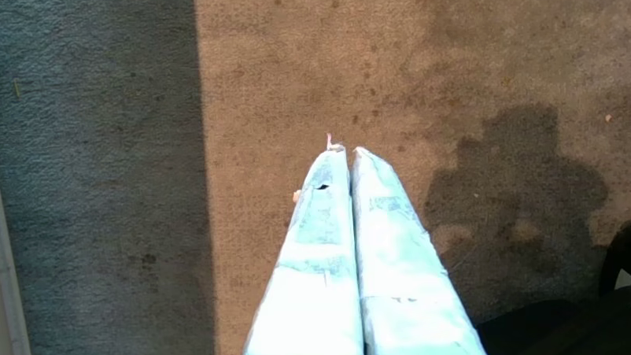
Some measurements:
Pixel column 581, row 201 sits 54 centimetres from the camera.
From where the picture was taken, pixel column 545, row 352 is about 38 centimetres away.
Pixel column 325, row 7 appears at a camera distance of 50 centimetres.
Pixel column 175, row 200 and pixel column 259, row 283 are 13 centimetres apart.
From where the picture was taken, pixel column 175, row 200 is about 54 centimetres away.
Pixel column 496, row 260 lies at roughly 56 centimetres from the camera.
The z-distance from the camera to pixel column 230, row 135 is 53 centimetres.
The distance between the camera and pixel column 259, row 283 comes out to 56 centimetres.
